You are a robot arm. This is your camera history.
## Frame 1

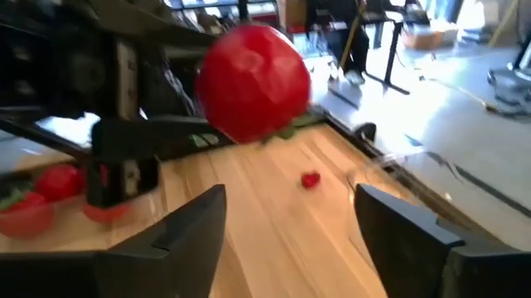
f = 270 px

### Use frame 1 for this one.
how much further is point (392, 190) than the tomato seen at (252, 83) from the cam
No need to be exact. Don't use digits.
fourteen inches

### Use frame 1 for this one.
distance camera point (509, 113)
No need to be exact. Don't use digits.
ninety-nine inches

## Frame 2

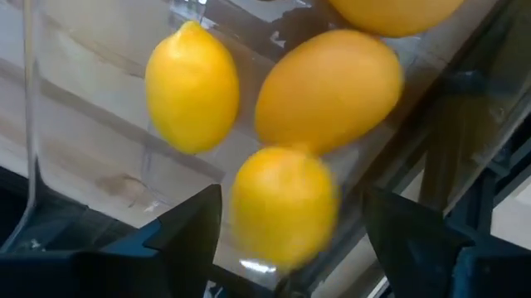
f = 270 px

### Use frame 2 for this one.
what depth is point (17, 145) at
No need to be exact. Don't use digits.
nine inches

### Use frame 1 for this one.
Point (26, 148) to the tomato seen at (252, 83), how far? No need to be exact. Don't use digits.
twenty-nine inches

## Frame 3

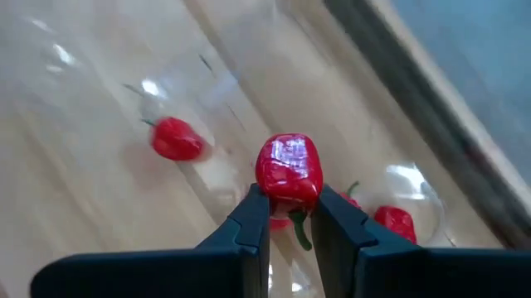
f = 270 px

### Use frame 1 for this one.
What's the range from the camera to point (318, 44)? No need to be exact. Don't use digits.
one hundred thirty-five inches

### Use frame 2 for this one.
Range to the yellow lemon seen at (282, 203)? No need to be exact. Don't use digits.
five inches

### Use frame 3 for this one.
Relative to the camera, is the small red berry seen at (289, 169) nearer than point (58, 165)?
yes

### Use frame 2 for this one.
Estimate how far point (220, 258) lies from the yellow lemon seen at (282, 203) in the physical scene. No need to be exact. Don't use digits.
six inches

